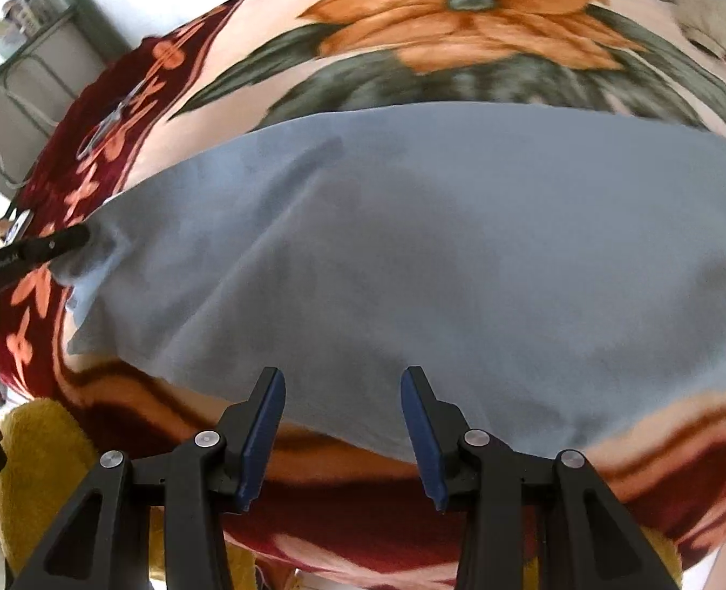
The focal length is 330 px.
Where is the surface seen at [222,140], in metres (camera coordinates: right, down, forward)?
(-0.129, -0.144, 0.265)

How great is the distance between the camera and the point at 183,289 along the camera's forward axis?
19.6 cm

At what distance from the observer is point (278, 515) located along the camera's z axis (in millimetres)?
163

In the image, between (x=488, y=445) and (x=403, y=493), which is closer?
(x=488, y=445)

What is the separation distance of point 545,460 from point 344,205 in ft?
0.512

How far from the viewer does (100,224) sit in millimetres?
211

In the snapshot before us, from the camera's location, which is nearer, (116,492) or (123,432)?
(116,492)

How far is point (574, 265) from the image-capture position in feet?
0.458

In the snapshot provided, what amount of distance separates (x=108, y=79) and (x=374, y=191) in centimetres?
78.0

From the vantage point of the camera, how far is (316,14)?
372 millimetres

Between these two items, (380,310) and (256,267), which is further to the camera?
(256,267)

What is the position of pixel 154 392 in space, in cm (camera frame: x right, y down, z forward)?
(-14.1, 6.8, 18.7)

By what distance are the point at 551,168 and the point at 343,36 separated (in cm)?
33.9

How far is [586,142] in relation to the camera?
0.482 ft

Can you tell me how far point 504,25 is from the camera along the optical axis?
0.905 ft

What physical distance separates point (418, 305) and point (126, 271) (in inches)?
8.76

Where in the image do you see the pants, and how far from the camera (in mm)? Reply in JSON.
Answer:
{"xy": [453, 252], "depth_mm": 159}

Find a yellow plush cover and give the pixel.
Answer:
[48, 446]

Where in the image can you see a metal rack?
(21, 68)

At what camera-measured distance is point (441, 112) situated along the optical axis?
176 millimetres
